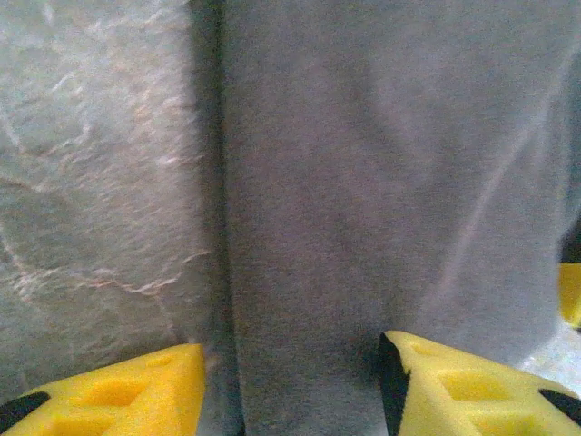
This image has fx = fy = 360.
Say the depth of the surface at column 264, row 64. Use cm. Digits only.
9.7

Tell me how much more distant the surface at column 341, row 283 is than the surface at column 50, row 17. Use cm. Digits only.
4.1

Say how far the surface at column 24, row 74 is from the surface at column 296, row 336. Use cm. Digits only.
9.1

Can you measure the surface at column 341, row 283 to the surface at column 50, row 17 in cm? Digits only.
9.7

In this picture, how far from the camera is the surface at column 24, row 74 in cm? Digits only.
6.9

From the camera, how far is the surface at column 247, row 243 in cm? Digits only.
10.0

